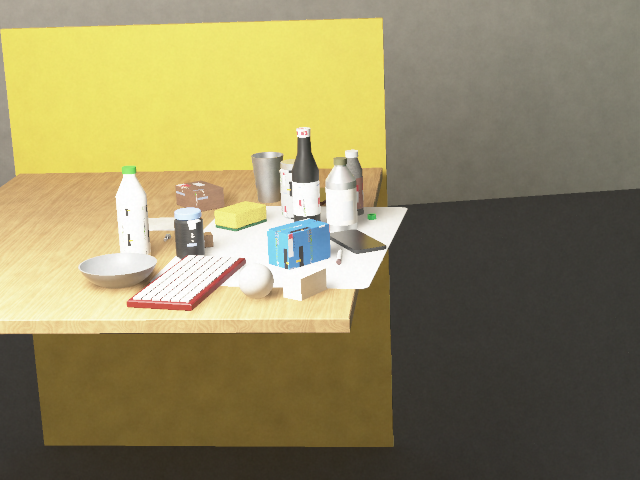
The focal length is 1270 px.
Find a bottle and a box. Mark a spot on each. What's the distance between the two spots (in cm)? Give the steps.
Bottle: at (305, 180), depth ~ 279.1 cm
Box: at (298, 243), depth ~ 256.7 cm
Offset in the image plane ~ 13.8 cm
Depth offset = 279.1 - 256.7 = 22.4 cm
Straight-line distance = sqrt(offset in the image plane**2 + depth offset**2) = sqrt(13.8**2 + 22.4**2) = 26.3 cm
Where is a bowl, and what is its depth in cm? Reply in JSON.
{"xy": [117, 266], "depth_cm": 257.4}
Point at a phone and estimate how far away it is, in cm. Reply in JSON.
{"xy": [356, 241], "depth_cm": 271.7}
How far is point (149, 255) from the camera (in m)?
2.56
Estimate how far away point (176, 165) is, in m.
3.50
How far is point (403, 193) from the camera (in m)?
6.36
